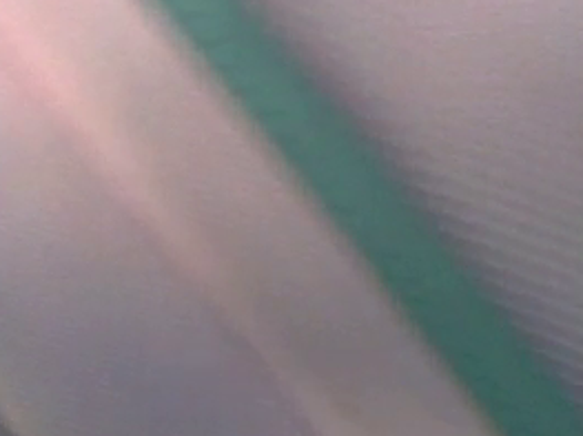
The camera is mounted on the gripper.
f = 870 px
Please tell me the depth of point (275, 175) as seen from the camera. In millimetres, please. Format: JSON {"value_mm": 108}
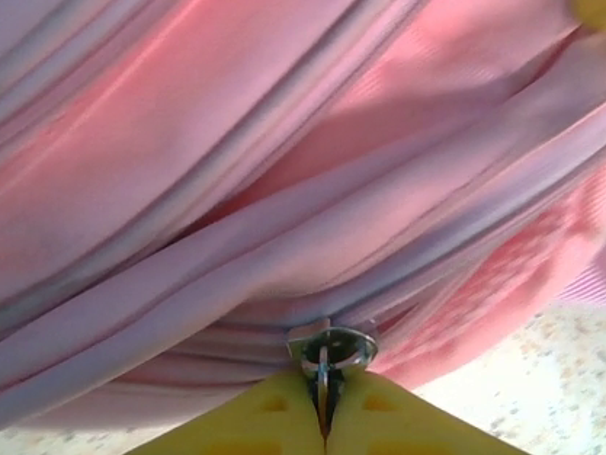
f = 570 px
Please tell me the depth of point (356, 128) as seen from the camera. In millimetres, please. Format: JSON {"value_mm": 109}
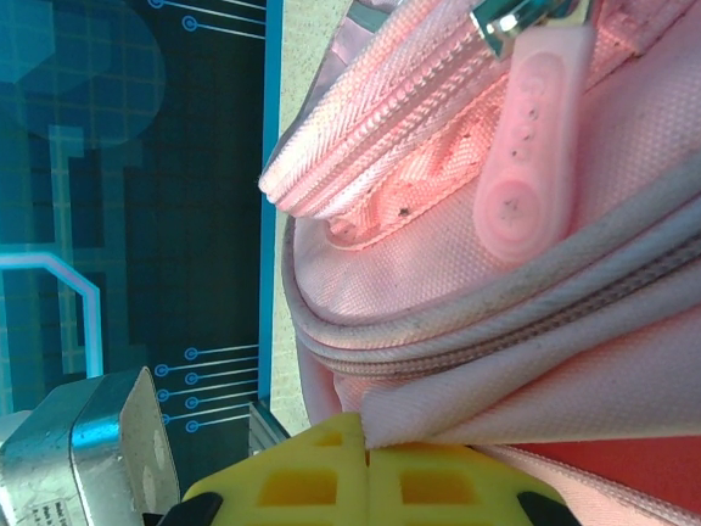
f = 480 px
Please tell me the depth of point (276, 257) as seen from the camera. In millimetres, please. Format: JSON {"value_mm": 611}
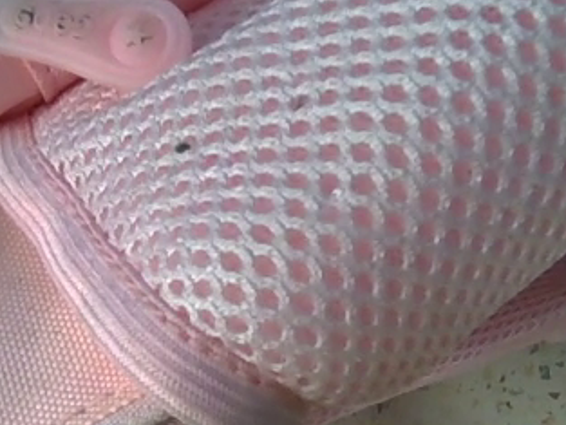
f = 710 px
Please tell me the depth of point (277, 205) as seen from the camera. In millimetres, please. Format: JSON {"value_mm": 92}
